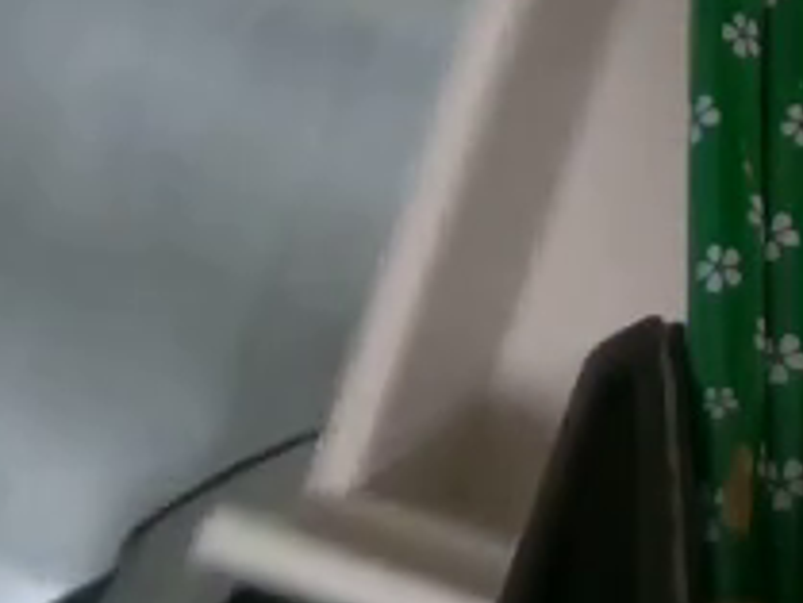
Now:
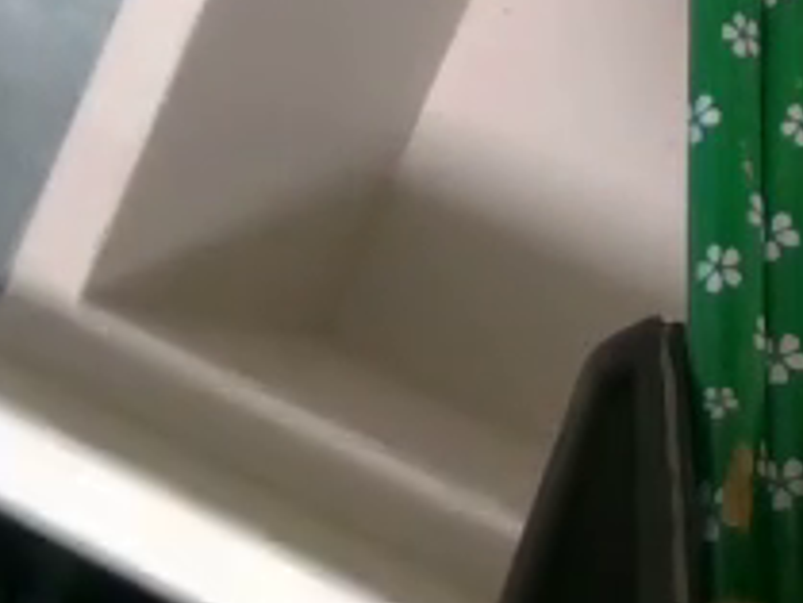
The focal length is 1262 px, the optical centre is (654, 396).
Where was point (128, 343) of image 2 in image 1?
[395, 522]
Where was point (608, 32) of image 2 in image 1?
[623, 296]
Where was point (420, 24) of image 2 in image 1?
[507, 308]
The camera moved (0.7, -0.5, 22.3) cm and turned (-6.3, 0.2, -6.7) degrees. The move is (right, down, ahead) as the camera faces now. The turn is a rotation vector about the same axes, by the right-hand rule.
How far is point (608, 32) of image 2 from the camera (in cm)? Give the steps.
Match in image 1: (623, 296)
Lens distortion: small
Corrected for the turn = (623, 296) rotated by (6.3, -0.2, 6.7) degrees = (638, 152)
Parallax in y = 152 − 32 = 120 px
Pixels from centre = 152 − 396 = -244 px
Depth = (focal length × move down − pixels from centre × move ahead) / parallax = (1262 × (-0.5) − (-244) × 22.3) / 120 = (-631 − (-5441.2)) / 120 = 4810.2 / 120 = 40.1 cm
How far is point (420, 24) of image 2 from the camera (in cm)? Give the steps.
Match in image 1: (507, 308)
Lens distortion: small
Corrected for the turn = (507, 308) rotated by (6.3, -0.2, 6.7) degrees = (520, 150)
Parallax in y = 150 − 24 = 126 px
Pixels from centre = 150 − 396 = -246 px
Depth = (focal length × move down − pixels from centre × move ahead) / parallax = (1262 × (-0.5) − (-246) × 22.3) / 126 = (-631 − (-5485.8)) / 126 = 4854.8 / 126 = 38.5 cm
